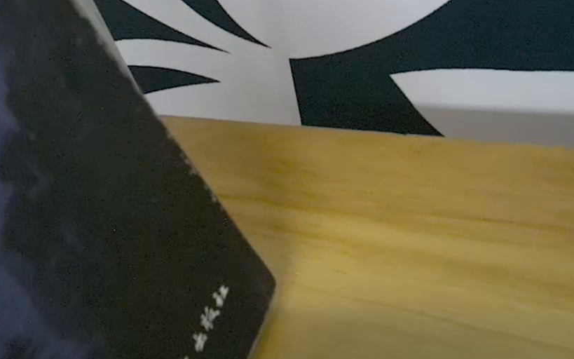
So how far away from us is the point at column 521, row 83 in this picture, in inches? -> I'd say 9.3 inches.
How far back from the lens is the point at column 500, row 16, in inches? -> Close to 8.6 inches.
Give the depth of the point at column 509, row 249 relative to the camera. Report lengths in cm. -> Roughly 12.7 centimeters.
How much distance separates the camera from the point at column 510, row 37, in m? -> Depth: 0.223 meters.
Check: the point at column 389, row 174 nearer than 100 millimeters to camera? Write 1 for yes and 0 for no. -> 0
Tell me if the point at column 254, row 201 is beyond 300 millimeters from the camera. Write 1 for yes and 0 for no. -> 0
